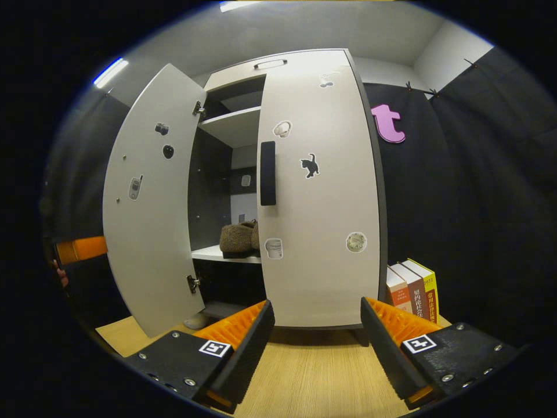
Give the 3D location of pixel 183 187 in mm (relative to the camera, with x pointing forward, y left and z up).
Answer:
(493, 286, 72)

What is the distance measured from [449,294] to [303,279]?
0.924 m

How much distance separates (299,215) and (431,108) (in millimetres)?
1129

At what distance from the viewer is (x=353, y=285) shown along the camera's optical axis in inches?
13.43

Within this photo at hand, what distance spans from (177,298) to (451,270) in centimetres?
119.8

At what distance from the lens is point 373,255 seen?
333 mm

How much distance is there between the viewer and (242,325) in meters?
0.106

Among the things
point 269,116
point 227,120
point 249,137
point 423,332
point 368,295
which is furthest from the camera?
point 249,137

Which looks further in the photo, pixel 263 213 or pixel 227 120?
pixel 227 120

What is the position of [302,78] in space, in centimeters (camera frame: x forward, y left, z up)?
(39.4, -4.3, 41.4)

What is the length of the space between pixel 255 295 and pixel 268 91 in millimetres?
703

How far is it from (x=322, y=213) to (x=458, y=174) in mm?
870

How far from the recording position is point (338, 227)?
0.354m

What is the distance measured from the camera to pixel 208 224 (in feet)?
2.072

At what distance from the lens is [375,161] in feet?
1.108

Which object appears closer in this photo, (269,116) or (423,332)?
(423,332)

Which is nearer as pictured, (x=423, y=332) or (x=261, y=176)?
(x=423, y=332)

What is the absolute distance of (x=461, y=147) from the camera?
1.751ft

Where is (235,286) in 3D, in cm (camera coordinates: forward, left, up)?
(62.5, 17.3, -32.2)

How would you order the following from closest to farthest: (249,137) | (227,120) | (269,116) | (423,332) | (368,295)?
(423,332) → (368,295) → (269,116) → (227,120) → (249,137)

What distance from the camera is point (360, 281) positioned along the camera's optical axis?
33.7 cm

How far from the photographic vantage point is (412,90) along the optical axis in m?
0.697

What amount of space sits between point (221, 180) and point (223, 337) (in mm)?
707
